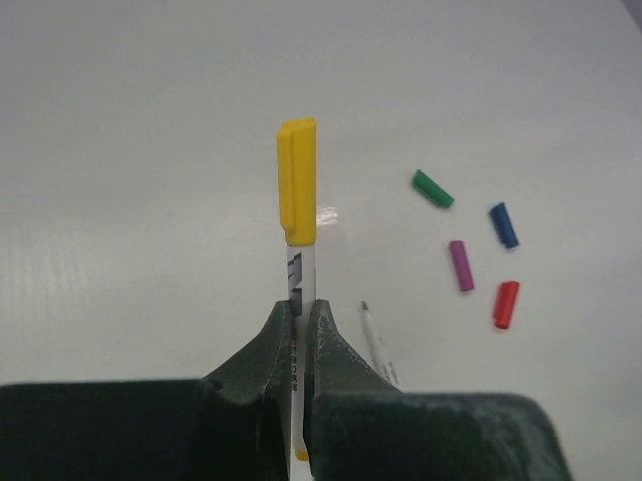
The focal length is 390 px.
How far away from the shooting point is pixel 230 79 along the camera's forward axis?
33.0 centimetres

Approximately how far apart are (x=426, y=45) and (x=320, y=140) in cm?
18.1

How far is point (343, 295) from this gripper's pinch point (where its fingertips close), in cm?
14.3

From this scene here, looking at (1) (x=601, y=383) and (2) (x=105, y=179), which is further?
(1) (x=601, y=383)

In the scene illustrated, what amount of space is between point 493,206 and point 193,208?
0.260 meters

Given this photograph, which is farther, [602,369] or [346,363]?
[602,369]

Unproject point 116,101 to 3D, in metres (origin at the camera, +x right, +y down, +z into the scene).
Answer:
(-0.160, -0.109, 0.296)

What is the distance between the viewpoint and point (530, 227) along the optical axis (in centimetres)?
36.0

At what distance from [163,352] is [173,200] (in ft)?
0.347

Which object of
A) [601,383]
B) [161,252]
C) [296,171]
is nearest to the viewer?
[296,171]

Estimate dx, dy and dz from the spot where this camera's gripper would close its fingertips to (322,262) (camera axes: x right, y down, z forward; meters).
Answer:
(0.005, -0.011, 0.146)

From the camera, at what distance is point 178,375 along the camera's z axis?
24.3cm

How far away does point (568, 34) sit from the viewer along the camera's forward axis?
482 millimetres

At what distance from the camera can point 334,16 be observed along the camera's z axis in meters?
0.387

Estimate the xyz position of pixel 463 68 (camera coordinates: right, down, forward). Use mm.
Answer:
(146, -186, 410)

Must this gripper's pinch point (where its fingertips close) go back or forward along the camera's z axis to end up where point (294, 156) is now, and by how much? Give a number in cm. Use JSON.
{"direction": "back", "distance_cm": 2.9}

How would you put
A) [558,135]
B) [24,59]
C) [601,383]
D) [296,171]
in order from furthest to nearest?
[558,135], [601,383], [24,59], [296,171]

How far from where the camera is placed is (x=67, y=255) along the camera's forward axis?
250 mm

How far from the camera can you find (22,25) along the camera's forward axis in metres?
0.297

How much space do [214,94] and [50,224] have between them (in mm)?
157

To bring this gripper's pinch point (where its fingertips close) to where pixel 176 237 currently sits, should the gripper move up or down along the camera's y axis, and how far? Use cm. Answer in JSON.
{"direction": "up", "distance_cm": 2.9}

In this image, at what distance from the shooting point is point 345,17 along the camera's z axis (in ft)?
1.282

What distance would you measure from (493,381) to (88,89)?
38.0 centimetres

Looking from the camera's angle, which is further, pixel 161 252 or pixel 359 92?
pixel 359 92

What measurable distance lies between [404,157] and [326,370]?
0.295m

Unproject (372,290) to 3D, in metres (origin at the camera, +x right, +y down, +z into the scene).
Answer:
(0.035, 0.035, 0.297)

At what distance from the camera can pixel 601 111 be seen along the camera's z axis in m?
0.448
